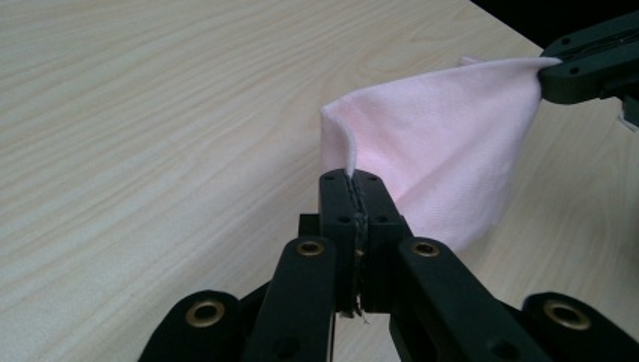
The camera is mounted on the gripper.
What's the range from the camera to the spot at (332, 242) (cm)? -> ~7.4 cm
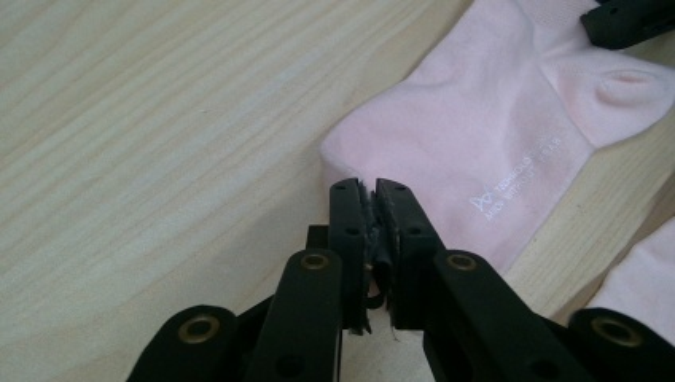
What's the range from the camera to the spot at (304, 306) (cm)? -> ~5.9 cm
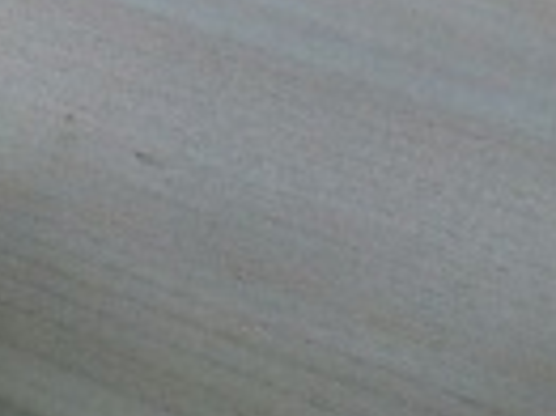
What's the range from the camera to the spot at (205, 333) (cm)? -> ~9.9 cm
